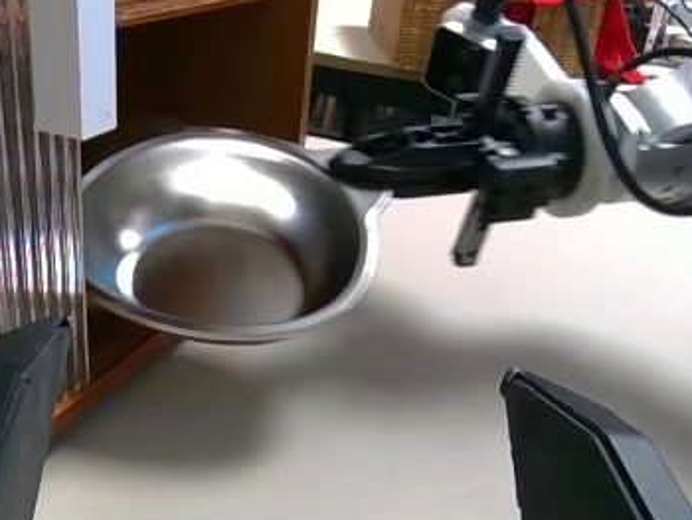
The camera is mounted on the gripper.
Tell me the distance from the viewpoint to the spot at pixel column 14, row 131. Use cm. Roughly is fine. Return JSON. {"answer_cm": 25}
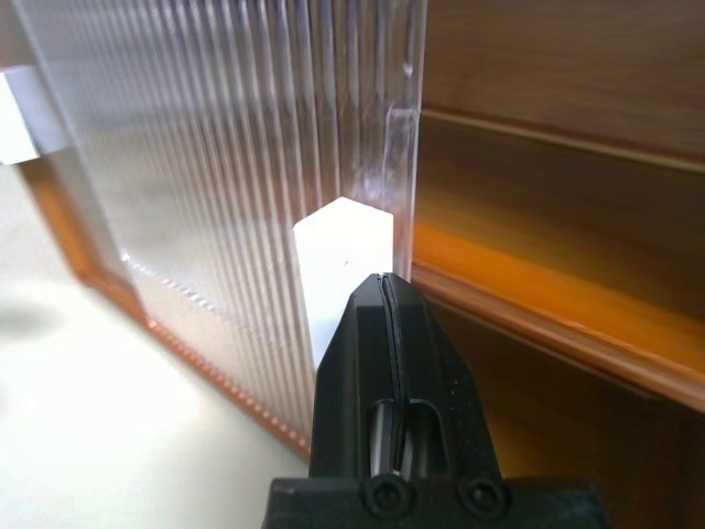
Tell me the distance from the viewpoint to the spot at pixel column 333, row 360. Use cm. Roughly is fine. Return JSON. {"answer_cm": 8}
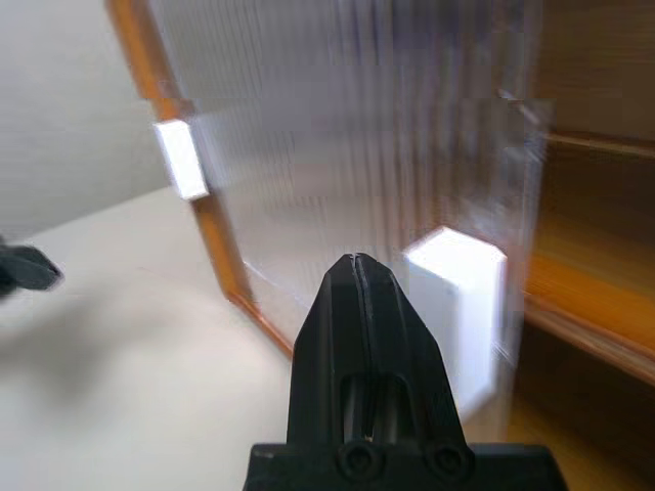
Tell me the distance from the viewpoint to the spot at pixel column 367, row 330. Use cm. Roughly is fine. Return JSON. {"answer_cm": 7}
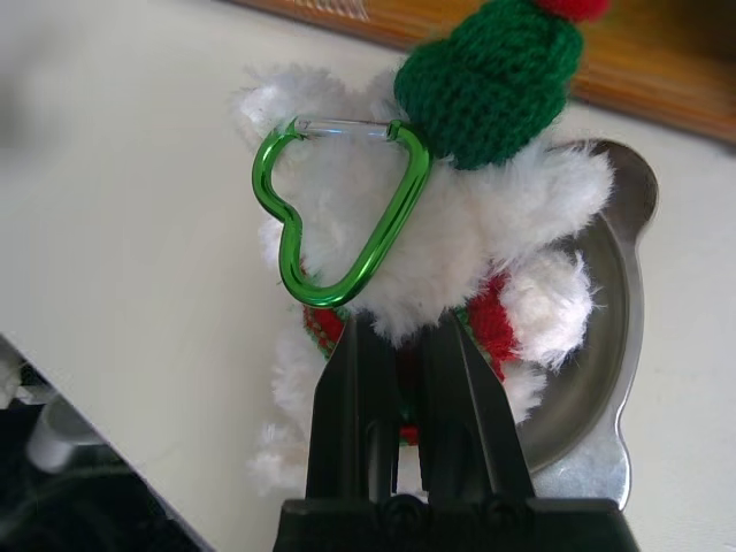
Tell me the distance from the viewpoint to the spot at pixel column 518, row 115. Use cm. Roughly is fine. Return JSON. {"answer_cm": 8}
